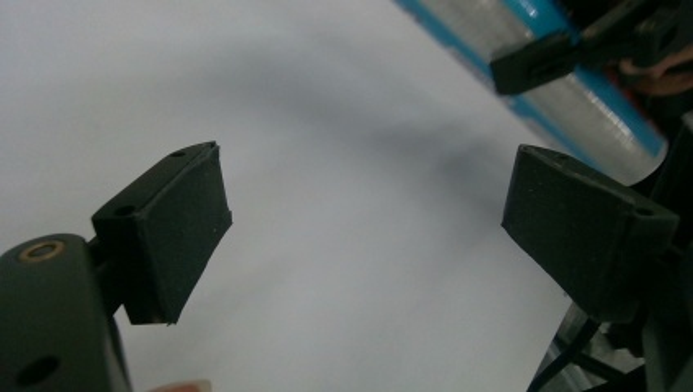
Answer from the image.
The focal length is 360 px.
Can you estimate how far the spot at pixel (239, 36) is from the spot at pixel (125, 66)? Use a full sentence. The actual distance between the spot at pixel (125, 66) and the spot at pixel (239, 36) is close to 0.082 metres.
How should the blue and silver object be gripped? Close the jaws gently across its narrower width, near the middle, so it isn't crushed or tipped.
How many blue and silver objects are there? Just one
How far do you reckon the spot at pixel (478, 141) is from the spot near (571, 98)? Use a full sentence. Going straight from the spot at pixel (478, 141) to the spot near (571, 98) covers 0.154 metres.
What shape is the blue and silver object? It is shaped like a cylinder.
